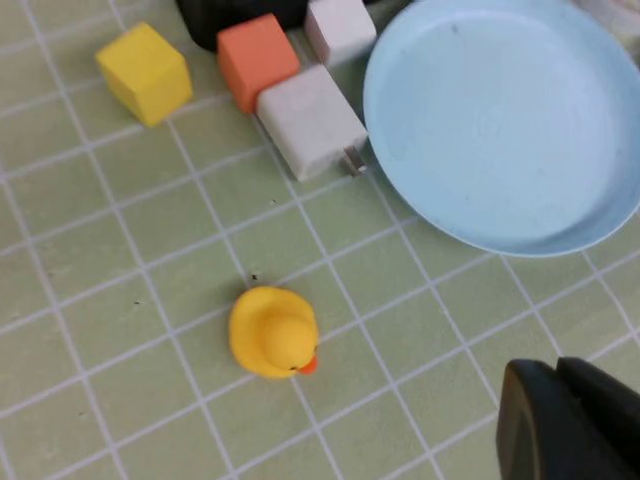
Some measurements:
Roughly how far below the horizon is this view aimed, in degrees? 70
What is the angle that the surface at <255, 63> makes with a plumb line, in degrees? 83
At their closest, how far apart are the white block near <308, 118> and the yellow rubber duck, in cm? 7.0
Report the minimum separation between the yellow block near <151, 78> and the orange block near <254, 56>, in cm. 1.9
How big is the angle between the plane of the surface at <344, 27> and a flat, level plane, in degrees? 5
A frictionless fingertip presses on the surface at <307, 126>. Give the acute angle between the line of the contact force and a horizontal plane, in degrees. 88
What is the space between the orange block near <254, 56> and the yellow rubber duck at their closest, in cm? 11.1
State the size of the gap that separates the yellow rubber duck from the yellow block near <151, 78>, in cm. 11.8
